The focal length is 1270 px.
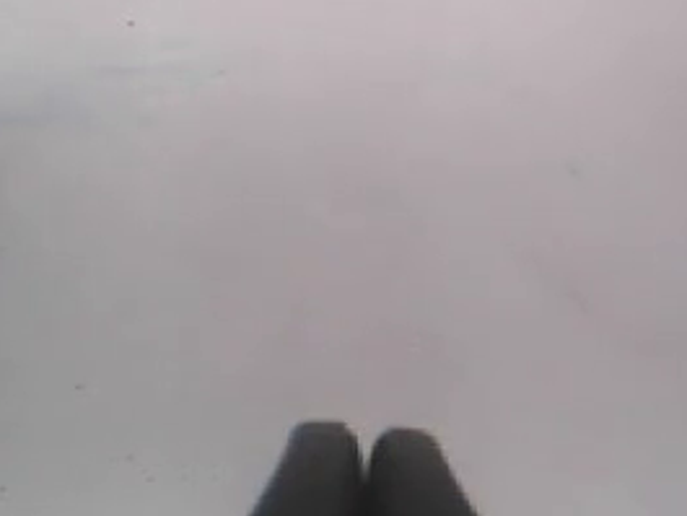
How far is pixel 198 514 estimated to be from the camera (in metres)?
0.322

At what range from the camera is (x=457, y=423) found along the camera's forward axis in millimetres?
343

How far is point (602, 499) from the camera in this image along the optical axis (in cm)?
32.2

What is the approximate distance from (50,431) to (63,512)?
0.095ft

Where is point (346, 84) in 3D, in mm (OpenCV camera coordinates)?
(1, -66, 480)

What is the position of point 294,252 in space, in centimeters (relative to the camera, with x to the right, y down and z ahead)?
(-1.5, -0.2, 40.1)

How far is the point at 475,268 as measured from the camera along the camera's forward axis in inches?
15.46

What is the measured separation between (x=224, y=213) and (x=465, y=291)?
86mm

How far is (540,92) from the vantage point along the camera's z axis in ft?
1.547

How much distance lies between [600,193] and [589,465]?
0.119 meters

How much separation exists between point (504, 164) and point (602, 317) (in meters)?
0.082

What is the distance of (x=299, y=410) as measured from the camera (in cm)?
34.8

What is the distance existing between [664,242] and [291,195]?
0.400ft

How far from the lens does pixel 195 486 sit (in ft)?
1.081

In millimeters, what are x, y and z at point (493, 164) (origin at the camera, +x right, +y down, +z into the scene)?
(52, -32, 435)

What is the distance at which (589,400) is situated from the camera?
34.8cm

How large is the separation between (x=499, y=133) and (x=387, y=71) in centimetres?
5.9

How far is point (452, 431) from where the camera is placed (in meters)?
0.340
